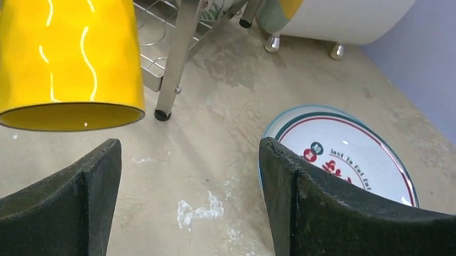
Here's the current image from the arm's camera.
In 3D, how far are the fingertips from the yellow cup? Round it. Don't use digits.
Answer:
Eight centimetres.
